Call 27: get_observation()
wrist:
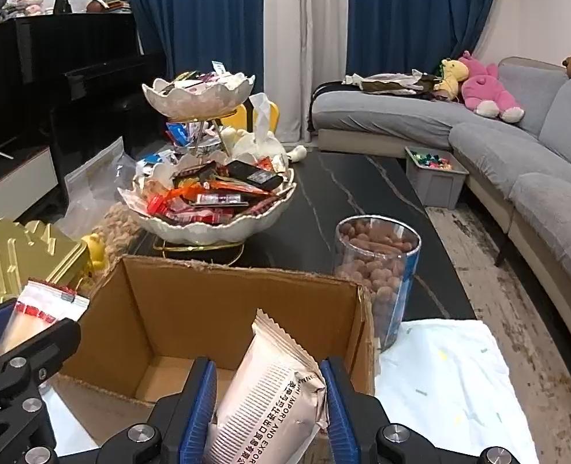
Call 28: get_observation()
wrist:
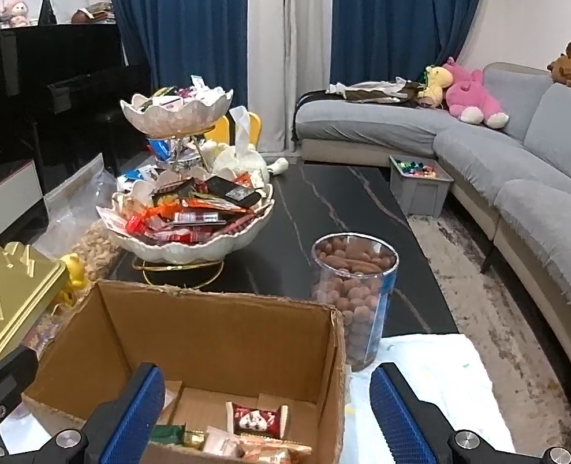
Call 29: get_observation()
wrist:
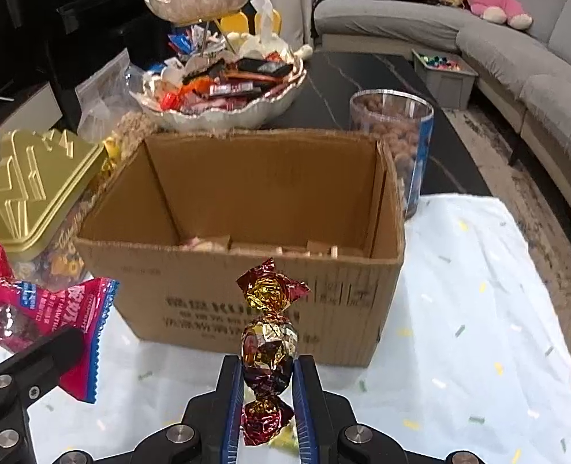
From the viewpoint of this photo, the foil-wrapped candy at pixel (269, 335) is 11 centimetres away.
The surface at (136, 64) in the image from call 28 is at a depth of 218 centimetres.
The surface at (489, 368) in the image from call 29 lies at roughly 29 centimetres from the camera.
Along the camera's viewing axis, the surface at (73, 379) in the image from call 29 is 12 centimetres out.
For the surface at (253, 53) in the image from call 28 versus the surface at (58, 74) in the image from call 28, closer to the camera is the surface at (58, 74) in the image from call 28.
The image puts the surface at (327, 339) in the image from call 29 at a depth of 27 centimetres.
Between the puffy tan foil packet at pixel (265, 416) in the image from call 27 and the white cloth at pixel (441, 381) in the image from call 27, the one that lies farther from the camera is the white cloth.
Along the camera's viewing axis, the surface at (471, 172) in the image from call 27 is 149 centimetres out.
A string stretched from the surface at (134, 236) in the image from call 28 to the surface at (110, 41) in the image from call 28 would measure 248 centimetres.
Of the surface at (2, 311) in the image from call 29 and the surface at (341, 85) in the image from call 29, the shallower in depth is the surface at (2, 311) in the image from call 29.
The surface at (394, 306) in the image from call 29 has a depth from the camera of 35 centimetres.
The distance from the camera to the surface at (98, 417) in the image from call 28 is 8 centimetres.
